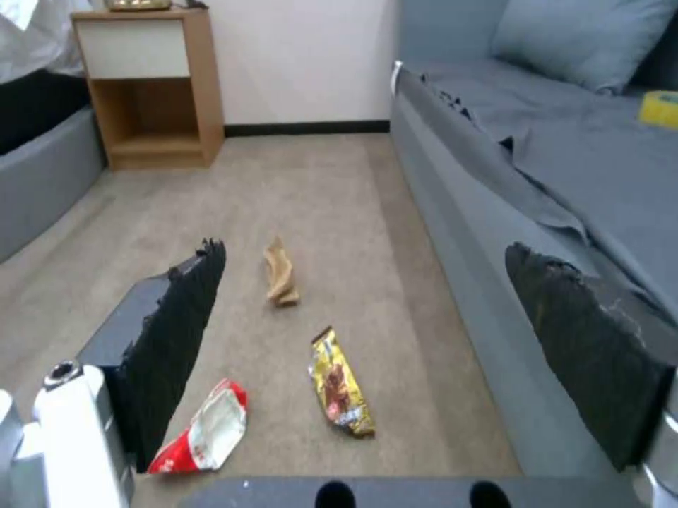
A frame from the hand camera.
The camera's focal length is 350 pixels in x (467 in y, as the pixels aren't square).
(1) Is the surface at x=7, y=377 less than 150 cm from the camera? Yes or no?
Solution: Yes.
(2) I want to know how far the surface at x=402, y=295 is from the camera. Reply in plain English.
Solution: As far as I can tell, the surface at x=402, y=295 is 84.4 cm from the camera.
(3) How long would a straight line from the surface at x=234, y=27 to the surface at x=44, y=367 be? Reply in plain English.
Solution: Measured in 3D, the distance from the surface at x=234, y=27 to the surface at x=44, y=367 is 124.9 cm.
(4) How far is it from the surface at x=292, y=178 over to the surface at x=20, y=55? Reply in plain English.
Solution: The direct distance between the surface at x=292, y=178 and the surface at x=20, y=55 works out to 85.0 cm.
